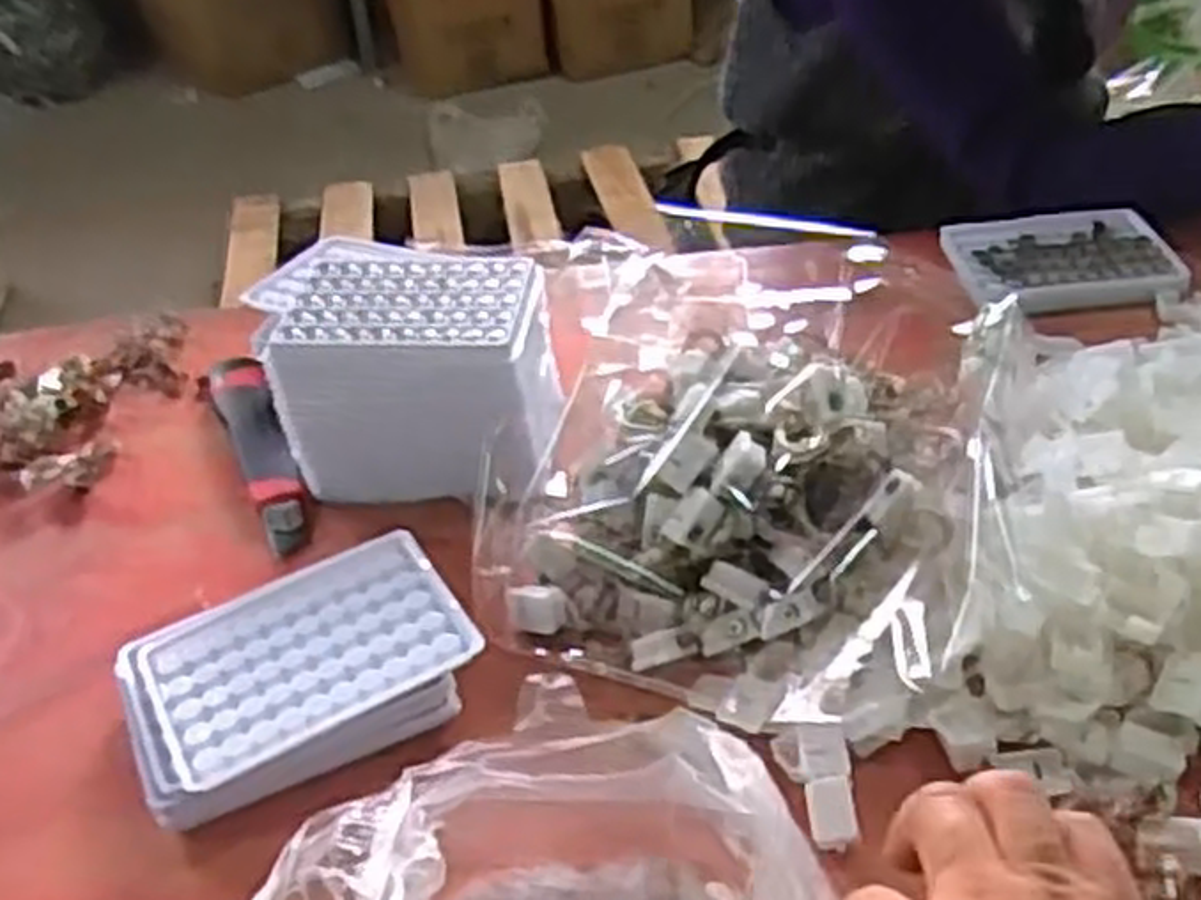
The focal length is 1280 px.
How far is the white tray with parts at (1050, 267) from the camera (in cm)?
80.9
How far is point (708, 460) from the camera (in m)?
0.530
